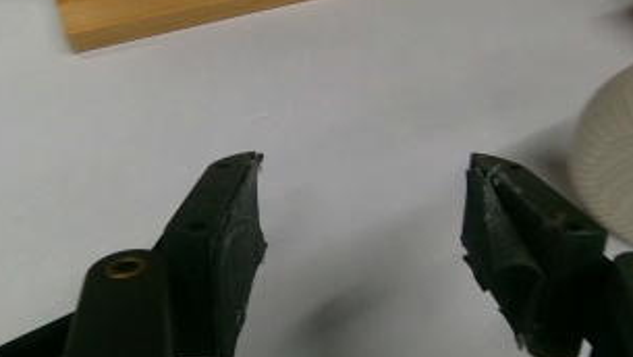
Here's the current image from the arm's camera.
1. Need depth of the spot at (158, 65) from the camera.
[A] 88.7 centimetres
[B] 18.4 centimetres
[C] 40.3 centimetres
B
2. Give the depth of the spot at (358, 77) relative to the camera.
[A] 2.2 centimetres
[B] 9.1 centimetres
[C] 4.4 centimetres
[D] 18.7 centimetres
D
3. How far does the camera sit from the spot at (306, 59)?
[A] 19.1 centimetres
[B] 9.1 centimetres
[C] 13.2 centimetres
A
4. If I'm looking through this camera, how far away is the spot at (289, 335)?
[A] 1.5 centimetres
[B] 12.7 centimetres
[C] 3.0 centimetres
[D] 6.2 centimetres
B
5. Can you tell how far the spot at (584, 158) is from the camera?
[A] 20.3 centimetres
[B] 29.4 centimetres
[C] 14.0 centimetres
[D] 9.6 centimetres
C
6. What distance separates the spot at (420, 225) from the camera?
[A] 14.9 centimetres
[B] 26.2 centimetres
A
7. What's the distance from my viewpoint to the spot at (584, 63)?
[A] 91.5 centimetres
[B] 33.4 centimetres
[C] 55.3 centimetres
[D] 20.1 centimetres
D
